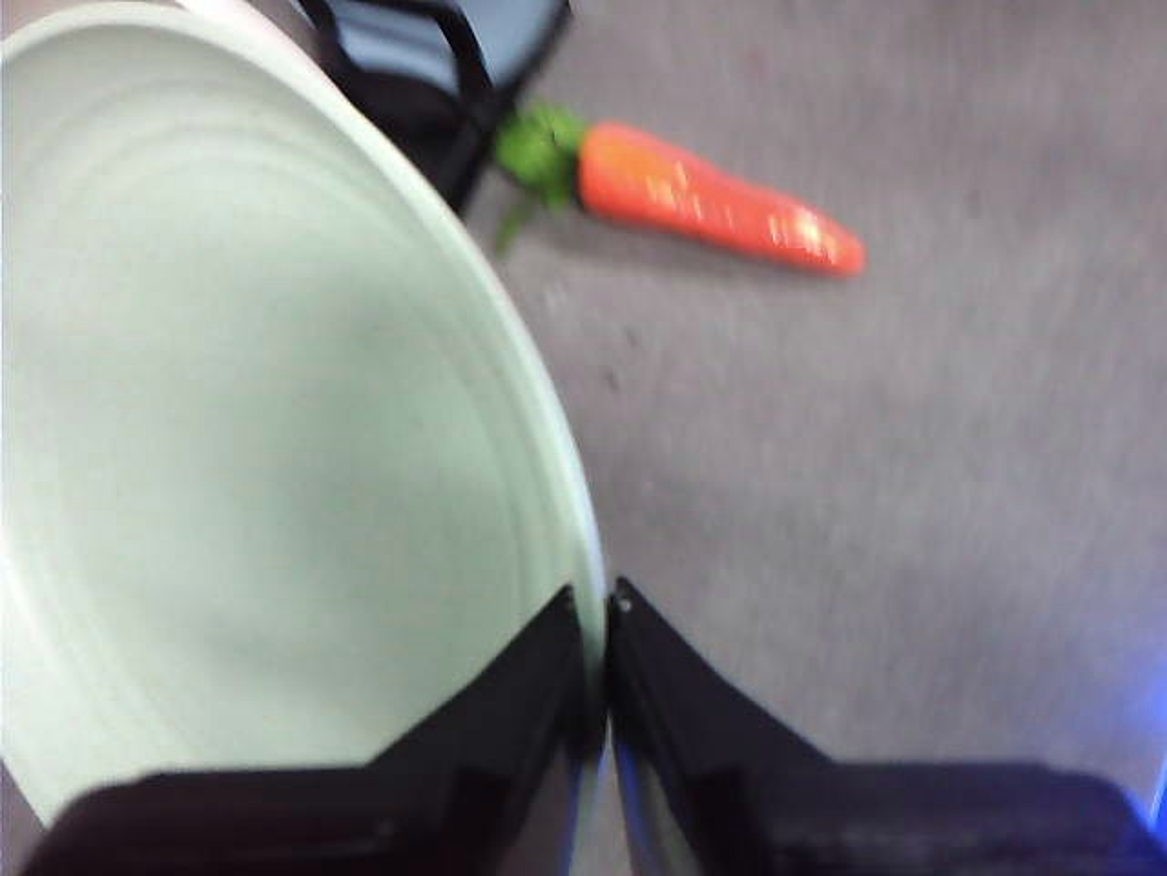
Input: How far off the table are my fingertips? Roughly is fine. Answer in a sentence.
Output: I'd estimate 24 cm.
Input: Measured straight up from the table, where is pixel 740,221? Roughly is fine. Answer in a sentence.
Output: It's 2 cm up.
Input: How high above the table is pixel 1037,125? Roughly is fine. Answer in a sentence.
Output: Its height is 0 cm.
